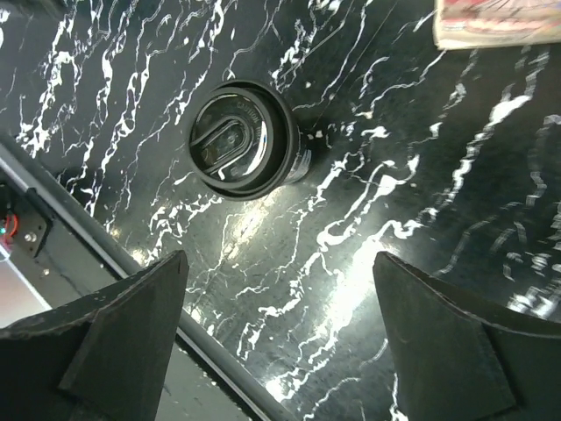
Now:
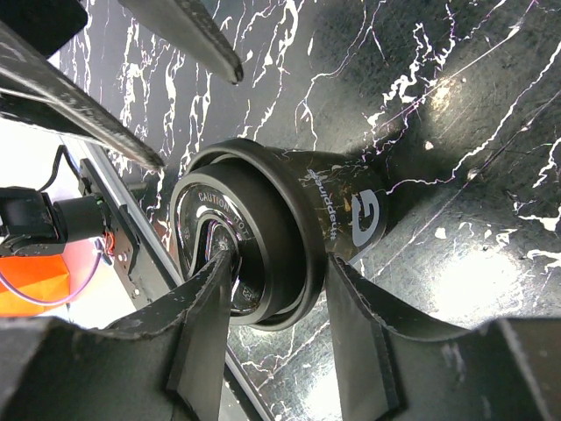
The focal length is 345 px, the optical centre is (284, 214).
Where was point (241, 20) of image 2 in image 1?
[179, 18]
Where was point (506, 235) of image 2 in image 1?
[351, 126]
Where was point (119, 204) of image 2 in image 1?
[27, 187]
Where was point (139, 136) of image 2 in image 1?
[64, 114]
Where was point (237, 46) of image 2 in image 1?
[175, 35]
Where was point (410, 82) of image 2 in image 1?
[295, 51]
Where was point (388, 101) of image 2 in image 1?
[283, 62]
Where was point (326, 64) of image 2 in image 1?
[244, 44]
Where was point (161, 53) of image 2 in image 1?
[99, 42]
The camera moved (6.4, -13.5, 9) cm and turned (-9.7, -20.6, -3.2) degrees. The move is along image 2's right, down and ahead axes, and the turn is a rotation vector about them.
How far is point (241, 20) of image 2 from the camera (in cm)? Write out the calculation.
In image 1: (179, 18)
Lens distortion: small
With the camera's turn undone = (179, 18) rotated by (9.7, 20.6, 3.2) degrees = (315, -61)
Shift in y = -61 - 20 = -81 px
Pixels from centre = -61 - 214 = -275 px
Depth = (focal length * move down - pixels from centre * move ahead) / shift = (345 * (-13.5) - (-275) * 9) / (-81) = (-4657.5 - (-2475)) / (-81) = -2182.5 / (-81) = 26.9 cm
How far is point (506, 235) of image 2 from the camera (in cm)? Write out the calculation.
In image 1: (351, 126)
Lens distortion: small
With the camera's turn undone = (351, 126) rotated by (9.7, 20.6, 3.2) degrees = (515, 48)
Shift in y = 48 - 235 = -187 px
Pixels from centre = 48 - 214 = -166 px
Depth = (focal length * move down - pixels from centre * move ahead) / shift = (345 * (-13.5) - (-166) * 9) / (-187) = (-4657.5 - (-1494)) / (-187) = -3163.5 / (-187) = 16.9 cm
